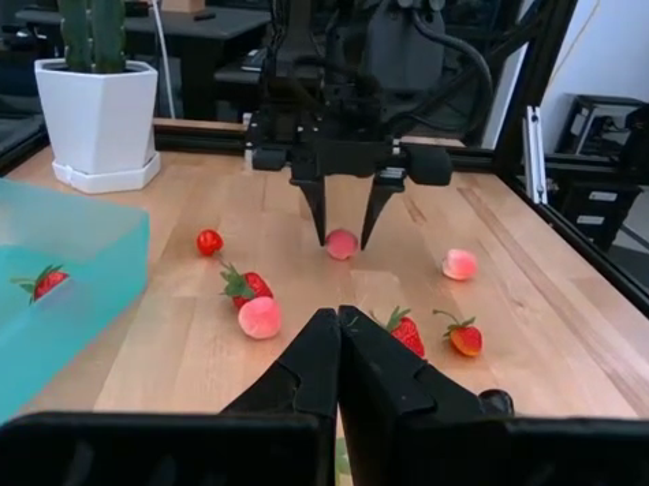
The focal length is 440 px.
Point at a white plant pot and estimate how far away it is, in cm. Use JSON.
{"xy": [99, 107], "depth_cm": 48.9}
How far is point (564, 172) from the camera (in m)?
0.73
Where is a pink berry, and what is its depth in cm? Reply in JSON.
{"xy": [260, 311], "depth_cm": 34.5}
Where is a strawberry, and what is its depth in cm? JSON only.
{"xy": [245, 286], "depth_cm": 37.2}
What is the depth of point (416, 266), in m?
0.47
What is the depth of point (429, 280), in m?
0.45
